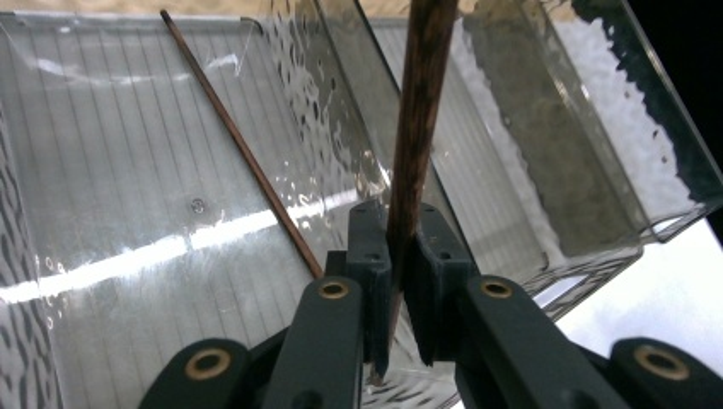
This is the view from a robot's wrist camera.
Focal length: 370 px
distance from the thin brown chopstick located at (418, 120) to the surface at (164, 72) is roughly 21.0 cm
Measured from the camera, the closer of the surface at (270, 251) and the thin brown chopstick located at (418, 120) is the thin brown chopstick located at (418, 120).
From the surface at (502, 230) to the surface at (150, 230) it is 25.2 cm.
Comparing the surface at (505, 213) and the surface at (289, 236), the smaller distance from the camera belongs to the surface at (289, 236).
